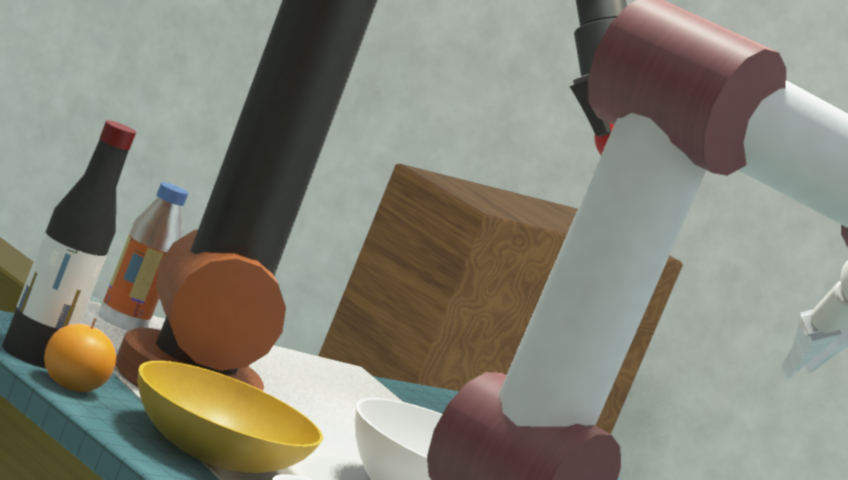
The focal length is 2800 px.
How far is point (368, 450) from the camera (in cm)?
255.0
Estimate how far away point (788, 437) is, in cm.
560.7
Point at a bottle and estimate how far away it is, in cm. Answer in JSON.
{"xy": [143, 261], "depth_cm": 279.9}
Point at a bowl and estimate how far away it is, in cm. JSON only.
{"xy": [226, 410], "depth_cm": 257.5}
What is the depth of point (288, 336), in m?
5.924
